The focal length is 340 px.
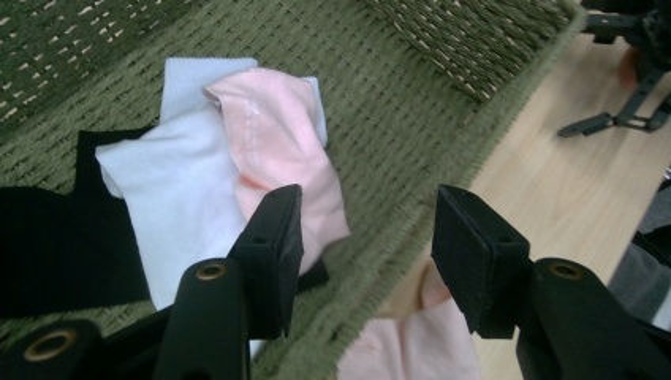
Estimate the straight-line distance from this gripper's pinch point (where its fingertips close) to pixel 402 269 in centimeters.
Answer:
5.5

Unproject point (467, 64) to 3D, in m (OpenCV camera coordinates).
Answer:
(0.111, -0.106, 0.289)

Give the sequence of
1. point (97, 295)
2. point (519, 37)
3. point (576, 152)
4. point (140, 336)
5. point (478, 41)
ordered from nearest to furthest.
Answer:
1. point (140, 336)
2. point (97, 295)
3. point (519, 37)
4. point (478, 41)
5. point (576, 152)

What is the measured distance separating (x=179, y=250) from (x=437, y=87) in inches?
9.89

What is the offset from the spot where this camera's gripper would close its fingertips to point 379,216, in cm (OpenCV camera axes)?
(2.4, 1.3, 15.8)

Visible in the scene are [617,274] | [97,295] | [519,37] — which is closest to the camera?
[97,295]

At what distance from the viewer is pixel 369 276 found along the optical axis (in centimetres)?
16.0

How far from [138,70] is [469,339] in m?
0.33

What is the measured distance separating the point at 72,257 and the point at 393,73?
0.28 metres

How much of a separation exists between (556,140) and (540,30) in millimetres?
138

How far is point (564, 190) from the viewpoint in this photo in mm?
318

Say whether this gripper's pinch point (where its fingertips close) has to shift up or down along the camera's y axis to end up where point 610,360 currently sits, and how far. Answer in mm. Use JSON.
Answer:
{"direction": "down", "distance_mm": 16}

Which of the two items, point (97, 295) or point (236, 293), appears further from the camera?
point (97, 295)

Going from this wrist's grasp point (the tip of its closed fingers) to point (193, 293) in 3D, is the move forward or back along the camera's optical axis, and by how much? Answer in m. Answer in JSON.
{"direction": "back", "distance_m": 0.051}

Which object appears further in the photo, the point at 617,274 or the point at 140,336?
the point at 617,274

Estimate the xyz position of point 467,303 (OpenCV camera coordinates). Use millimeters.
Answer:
(32, 27, 82)

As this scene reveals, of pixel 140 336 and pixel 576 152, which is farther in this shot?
pixel 576 152

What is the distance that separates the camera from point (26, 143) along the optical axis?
23.6cm

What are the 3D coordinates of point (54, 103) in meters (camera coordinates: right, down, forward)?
(-0.203, -0.063, 0.246)

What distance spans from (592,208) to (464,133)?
16.1 cm

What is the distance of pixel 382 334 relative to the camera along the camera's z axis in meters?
0.26

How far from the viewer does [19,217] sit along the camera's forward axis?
0.21 m

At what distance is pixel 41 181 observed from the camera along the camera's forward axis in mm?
232

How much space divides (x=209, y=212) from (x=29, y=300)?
4.70 inches

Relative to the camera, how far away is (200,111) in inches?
9.26

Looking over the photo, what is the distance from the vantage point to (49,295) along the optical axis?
211 millimetres

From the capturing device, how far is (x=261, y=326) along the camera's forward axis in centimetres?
7.5
